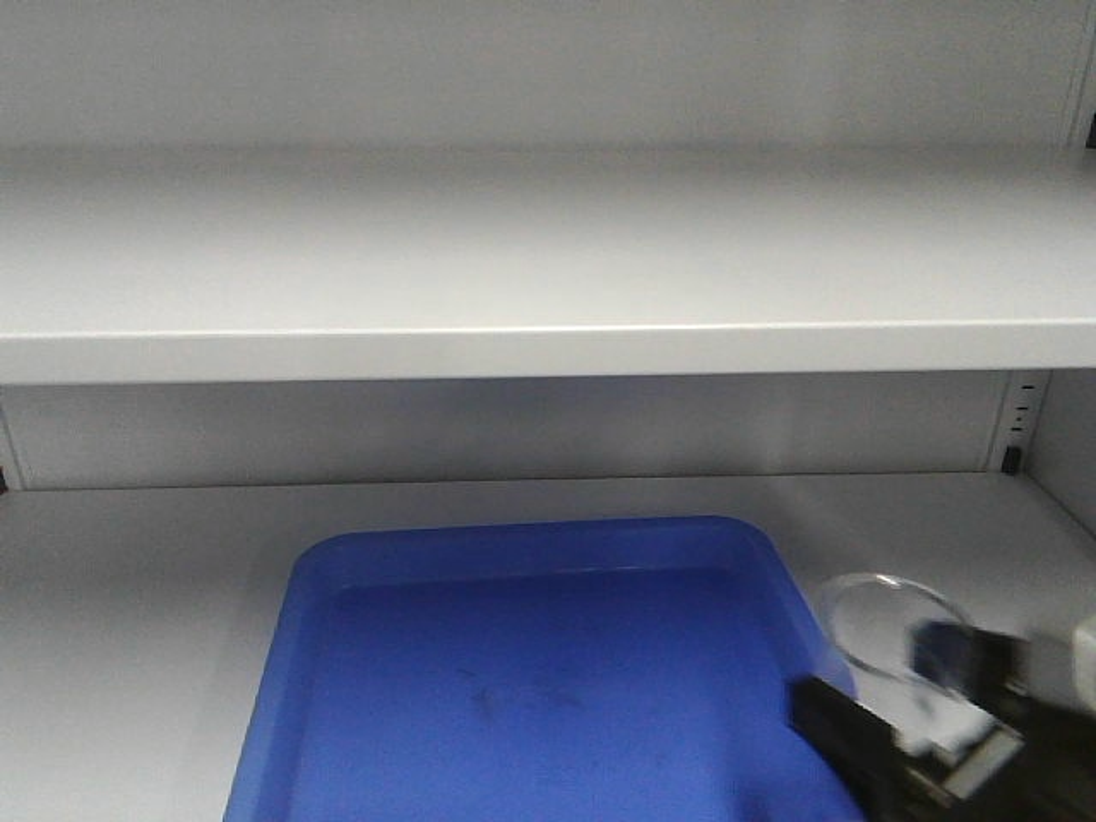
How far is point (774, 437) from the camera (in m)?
0.73
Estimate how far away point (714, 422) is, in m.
0.72
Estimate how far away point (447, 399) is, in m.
0.71
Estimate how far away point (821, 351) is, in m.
0.30
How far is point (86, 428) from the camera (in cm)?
69.9
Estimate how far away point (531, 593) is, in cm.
59.0
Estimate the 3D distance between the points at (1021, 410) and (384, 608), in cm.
55.1
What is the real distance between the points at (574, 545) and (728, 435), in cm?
20.0
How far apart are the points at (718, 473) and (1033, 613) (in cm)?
25.9
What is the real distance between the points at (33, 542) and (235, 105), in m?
0.36
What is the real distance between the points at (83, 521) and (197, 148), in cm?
30.7
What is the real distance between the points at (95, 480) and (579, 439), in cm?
41.6
